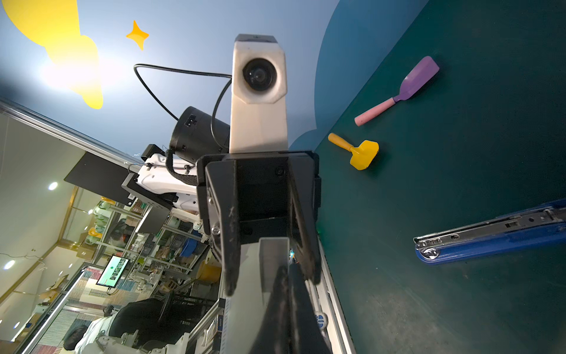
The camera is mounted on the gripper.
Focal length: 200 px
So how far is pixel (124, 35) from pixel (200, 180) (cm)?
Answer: ~65.2 cm
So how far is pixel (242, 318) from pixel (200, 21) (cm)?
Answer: ~83.7 cm
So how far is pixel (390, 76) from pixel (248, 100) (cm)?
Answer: ~56.5 cm
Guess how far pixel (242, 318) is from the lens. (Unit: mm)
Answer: Estimated at 622 mm.
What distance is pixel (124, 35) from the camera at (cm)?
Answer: 55.1 cm from the camera.
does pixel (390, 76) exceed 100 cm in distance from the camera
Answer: Nope.
